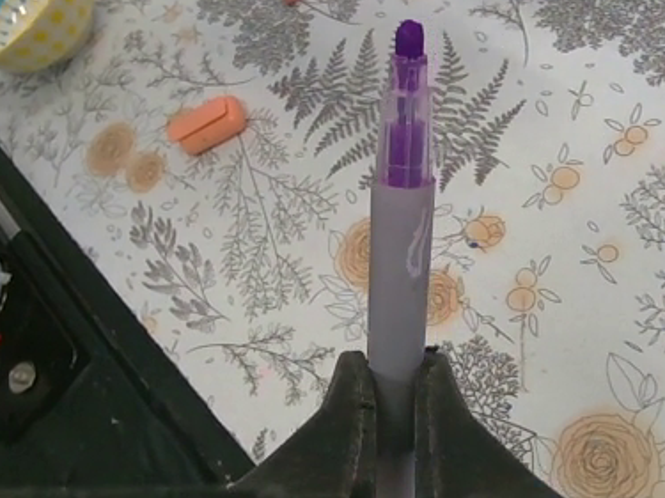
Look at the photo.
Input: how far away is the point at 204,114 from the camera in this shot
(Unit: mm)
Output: 415 mm.
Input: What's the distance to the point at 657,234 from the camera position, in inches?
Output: 11.1 in.
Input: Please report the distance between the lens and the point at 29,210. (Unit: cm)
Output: 49.0 cm.
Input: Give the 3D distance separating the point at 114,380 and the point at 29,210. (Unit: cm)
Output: 15.7 cm.
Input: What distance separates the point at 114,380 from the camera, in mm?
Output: 399 mm.
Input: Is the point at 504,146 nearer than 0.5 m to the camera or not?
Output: Yes.
